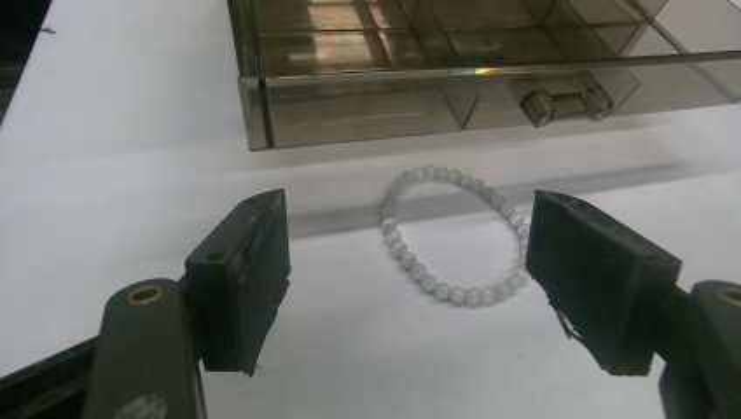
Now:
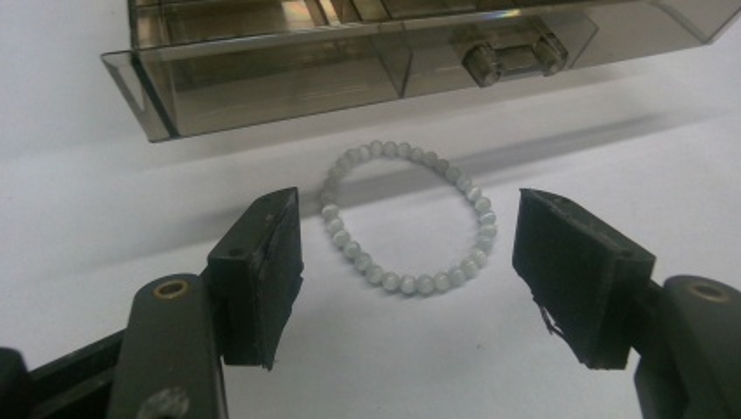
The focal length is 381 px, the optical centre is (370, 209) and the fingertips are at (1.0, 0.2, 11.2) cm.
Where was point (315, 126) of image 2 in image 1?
[375, 148]
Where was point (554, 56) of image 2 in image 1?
[601, 105]
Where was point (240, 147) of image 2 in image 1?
[309, 160]
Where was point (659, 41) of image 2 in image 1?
[692, 97]
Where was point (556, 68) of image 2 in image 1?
[602, 116]
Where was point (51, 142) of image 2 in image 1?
[145, 141]
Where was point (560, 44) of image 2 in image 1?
[606, 95]
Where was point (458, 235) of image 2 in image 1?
[502, 255]
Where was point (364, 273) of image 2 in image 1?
[419, 281]
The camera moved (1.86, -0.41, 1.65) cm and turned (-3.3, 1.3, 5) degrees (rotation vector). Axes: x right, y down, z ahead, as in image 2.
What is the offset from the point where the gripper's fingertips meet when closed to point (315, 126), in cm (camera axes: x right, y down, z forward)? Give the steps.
Match in image 1: (375, 148)
Lens distortion: small
Without the rotation = (375, 148) rotated by (3.3, -1.3, -5) degrees = (360, 125)
Parallax in x = 360 - 315 = 45 px
Pixels from centre = 360 - 370 = -10 px
Depth = (focal length * move right - pixels from centre * move ahead) / parallax = (381 * 1.86 - (-10) * 1.65) / 45 = (708.66 - (-16.5)) / 45 = 725.16 / 45 = 16.1 cm
Right of the camera = (x - centre x) * depth / focal length = (315 - 370) * 16.1 / 381 = -2.3 cm
Down from the camera = (y - centre y) * depth / focal length = (126 - 209) * 16.1 / 381 = -3.5 cm
Offset = (right, down, depth) - fingertips = (-2.3, -3.5, 16.1) - (1.0, 0.2, 11.2) = (-3.3, -3.7, 4.9) cm
Between the fingers? no
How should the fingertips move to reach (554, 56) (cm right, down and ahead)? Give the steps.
Match in image 1: (601, 105)
Lens distortion: small
Without the rotation = (601, 105) rotated by (3.3, -1.3, -5) degrees = (583, 63)
Parallax in x = 583 - 554 = 29 px
Pixels from centre = 583 - 370 = 213 px
Depth = (focal length * move right - pixels from centre * move ahead) / parallax = (381 * 1.86 - 213 * 1.65) / 29 = (708.66 - 351.45) / 29 = 357.21 / 29 = 12.3 cm
Right of the camera = (x - centre x) * depth / focal length = (554 - 370) * 12.3 / 381 = 5.9 cm
Down from the camera = (y - centre y) * depth / focal length = (56 - 209) * 12.3 / 381 = -4.9 cm
Offset = (right, down, depth) - fingertips = (5.9, -4.9, 12.3) - (1.0, 0.2, 11.2) = (4.9, -5.1, 1.1) cm
Between the fingers? no
